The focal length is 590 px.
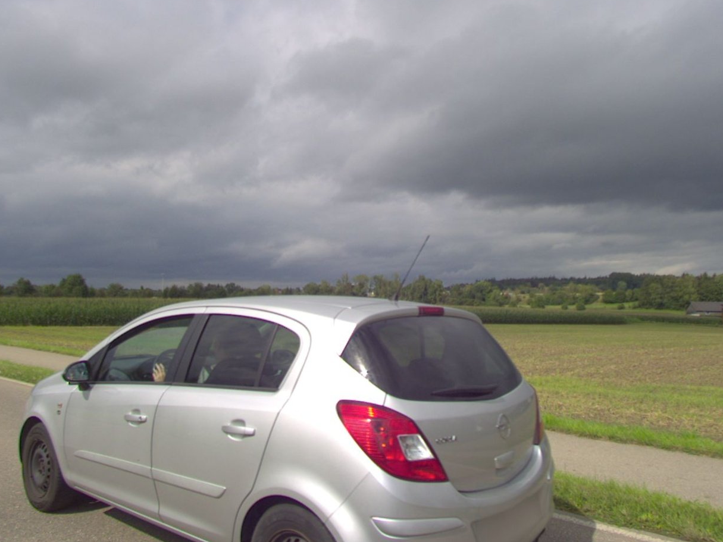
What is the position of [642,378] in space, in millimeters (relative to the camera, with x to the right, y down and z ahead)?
(10632, 3976, 22738)

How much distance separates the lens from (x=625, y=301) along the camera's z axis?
1.98 meters

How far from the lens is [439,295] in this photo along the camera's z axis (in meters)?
2.66

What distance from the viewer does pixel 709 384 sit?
835 inches

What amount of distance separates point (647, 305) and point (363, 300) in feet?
3.58

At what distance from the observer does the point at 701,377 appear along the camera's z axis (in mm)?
23877

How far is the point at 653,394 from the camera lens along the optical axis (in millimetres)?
18236

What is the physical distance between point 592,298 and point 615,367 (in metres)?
27.7

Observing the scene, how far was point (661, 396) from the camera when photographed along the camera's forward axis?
16.8 m

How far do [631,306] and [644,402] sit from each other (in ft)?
50.3

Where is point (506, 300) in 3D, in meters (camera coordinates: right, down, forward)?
(0.52, 0.11, 2.16)

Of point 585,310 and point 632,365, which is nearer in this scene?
point 585,310

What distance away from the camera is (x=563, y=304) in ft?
6.57

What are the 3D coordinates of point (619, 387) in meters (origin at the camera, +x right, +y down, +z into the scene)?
(8.43, 3.72, 19.66)

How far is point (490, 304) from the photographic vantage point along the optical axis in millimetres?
2162

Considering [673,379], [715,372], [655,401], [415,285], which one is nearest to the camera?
[415,285]

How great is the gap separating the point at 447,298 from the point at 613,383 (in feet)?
66.6

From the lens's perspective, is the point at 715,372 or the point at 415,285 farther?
the point at 715,372

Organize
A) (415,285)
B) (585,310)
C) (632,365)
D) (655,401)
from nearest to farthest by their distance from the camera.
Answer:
(585,310) → (415,285) → (655,401) → (632,365)

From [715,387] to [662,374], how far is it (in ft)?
11.2

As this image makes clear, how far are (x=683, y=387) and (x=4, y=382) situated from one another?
19373mm

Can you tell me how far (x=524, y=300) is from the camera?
7.01 feet
